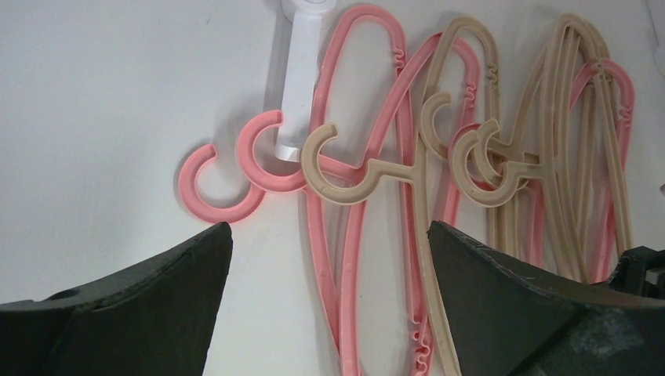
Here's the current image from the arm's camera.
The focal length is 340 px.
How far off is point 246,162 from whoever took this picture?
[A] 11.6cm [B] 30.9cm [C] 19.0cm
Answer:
[B] 30.9cm
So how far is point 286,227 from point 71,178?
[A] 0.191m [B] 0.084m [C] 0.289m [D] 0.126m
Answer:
[A] 0.191m
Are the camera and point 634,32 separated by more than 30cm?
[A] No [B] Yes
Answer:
[B] Yes
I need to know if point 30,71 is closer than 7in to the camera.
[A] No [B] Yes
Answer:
[A] No
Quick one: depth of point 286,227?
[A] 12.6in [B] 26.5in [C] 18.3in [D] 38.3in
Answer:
[A] 12.6in
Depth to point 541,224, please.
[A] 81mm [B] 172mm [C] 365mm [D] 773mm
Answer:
[C] 365mm
